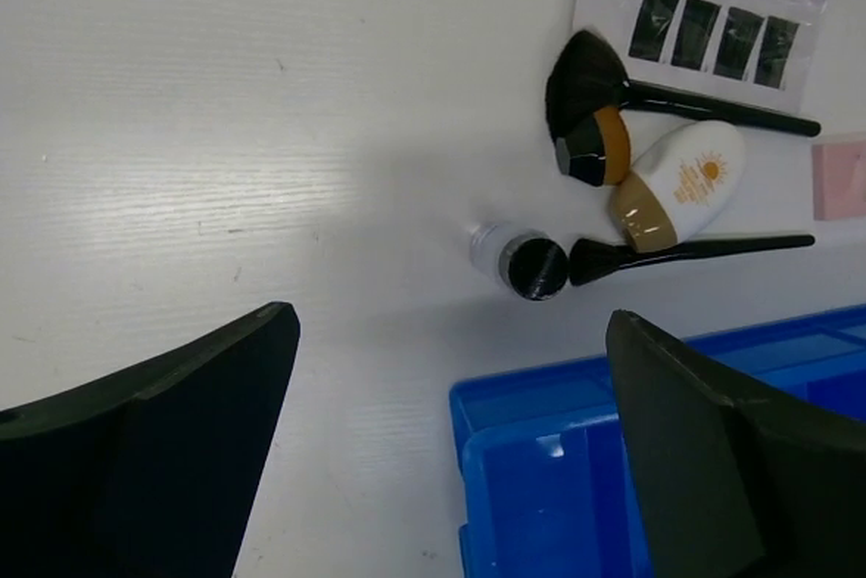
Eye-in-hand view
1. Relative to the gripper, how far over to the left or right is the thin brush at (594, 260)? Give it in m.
Right by 0.080 m
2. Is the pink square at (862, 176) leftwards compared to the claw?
Nope
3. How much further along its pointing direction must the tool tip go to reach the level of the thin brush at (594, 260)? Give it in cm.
14.2 cm
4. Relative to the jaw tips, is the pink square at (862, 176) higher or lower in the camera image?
Higher
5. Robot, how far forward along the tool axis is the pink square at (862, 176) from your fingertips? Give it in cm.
20.6 cm
